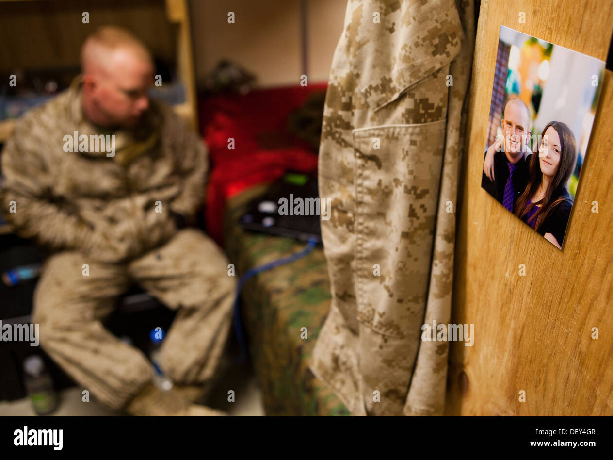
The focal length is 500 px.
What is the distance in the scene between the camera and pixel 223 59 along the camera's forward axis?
8.65 ft

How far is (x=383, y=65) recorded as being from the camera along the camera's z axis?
73 centimetres

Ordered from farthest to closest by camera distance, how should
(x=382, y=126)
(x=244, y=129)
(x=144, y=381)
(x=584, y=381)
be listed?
(x=244, y=129), (x=144, y=381), (x=382, y=126), (x=584, y=381)

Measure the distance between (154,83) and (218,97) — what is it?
795 millimetres

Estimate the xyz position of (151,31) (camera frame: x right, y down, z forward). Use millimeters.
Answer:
(-731, -936, 2374)

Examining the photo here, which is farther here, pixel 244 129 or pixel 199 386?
pixel 244 129

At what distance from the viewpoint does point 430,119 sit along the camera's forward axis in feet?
2.31

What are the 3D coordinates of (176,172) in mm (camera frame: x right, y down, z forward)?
(-484, -216, 1877)

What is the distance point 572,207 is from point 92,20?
2316 millimetres

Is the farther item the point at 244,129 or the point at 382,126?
the point at 244,129

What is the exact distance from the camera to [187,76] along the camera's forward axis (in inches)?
83.3

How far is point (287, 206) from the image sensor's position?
1.76 m

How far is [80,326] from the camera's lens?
159 cm

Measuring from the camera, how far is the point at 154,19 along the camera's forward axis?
2355mm

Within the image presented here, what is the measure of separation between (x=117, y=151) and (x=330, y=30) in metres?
1.52

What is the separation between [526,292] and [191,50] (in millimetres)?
2032

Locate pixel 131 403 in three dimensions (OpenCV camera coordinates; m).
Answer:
(-0.54, 0.53, 1.55)

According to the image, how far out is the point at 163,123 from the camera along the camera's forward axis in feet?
5.91

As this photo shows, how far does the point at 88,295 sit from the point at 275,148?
95 centimetres

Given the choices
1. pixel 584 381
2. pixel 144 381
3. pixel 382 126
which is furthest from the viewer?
pixel 144 381

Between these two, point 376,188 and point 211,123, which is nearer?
point 376,188

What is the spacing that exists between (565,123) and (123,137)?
146cm

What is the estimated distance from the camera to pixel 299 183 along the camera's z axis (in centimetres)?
187
